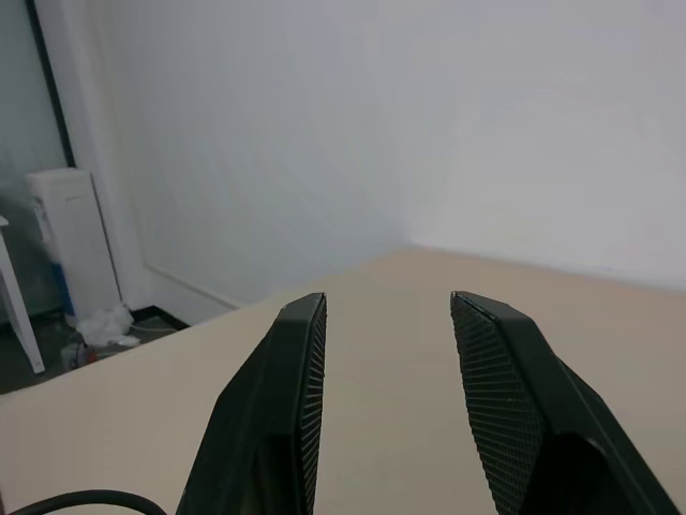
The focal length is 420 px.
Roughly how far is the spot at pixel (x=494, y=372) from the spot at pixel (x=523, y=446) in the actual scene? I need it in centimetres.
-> 1.4cm
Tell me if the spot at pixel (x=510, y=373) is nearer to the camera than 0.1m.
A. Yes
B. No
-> A
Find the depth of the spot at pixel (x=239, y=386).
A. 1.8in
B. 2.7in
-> B
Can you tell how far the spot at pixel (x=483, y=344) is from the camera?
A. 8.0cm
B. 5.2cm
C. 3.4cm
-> A
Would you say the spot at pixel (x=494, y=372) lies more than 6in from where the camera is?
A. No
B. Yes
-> A
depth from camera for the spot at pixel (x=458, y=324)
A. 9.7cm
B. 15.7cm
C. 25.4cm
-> A
